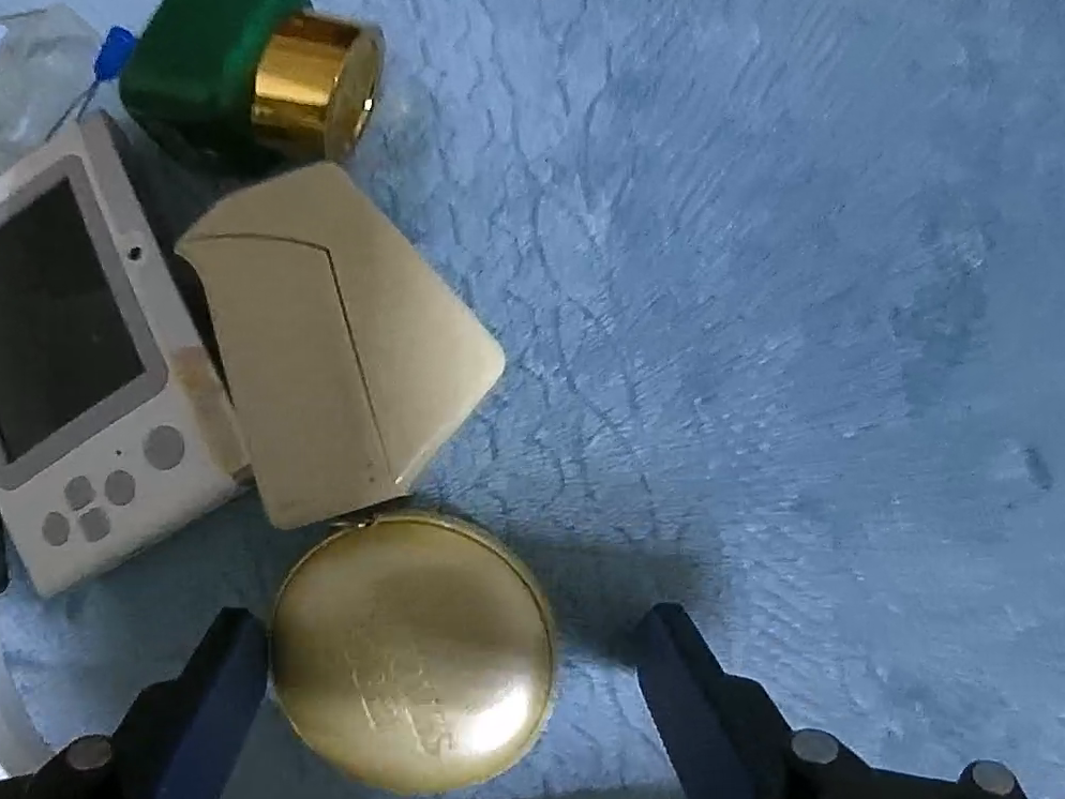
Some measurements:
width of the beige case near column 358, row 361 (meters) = 0.039
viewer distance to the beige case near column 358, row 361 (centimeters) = 10.1
